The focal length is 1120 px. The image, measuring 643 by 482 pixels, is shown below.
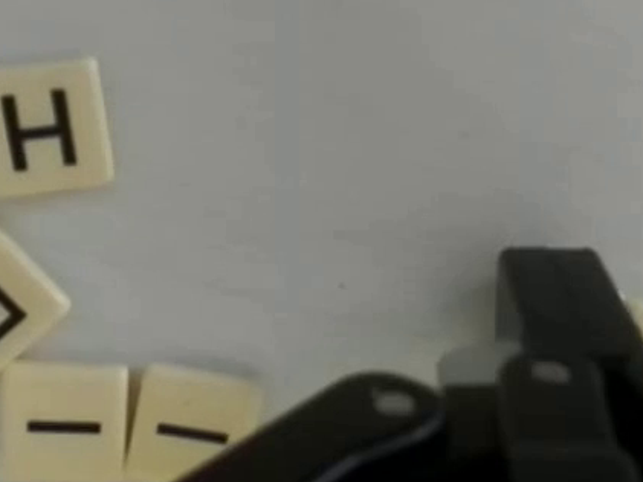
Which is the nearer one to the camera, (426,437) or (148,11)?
(426,437)

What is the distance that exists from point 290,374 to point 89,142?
0.049 metres

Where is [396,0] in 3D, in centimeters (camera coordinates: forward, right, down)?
(16.4, 1.1, -3.6)

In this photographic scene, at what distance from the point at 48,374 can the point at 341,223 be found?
0.050m

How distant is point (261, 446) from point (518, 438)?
26 mm

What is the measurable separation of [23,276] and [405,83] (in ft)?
0.209

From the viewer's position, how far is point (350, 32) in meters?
0.165

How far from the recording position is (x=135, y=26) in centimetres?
16.2

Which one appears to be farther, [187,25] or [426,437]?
[187,25]

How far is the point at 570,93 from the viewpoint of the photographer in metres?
0.170

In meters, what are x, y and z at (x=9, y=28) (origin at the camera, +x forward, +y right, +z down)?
(0.161, -0.045, -0.031)

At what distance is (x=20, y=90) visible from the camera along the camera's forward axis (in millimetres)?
160

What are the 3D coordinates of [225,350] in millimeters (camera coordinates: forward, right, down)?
(177, -15, 17)

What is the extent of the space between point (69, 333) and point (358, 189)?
4.9cm

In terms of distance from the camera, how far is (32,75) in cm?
15.9

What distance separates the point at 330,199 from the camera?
0.564ft

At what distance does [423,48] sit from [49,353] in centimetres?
7.4

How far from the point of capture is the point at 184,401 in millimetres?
176

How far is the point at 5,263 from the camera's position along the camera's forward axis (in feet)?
0.548

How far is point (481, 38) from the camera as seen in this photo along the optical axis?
0.167 meters

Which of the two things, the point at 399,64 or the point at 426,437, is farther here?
the point at 399,64
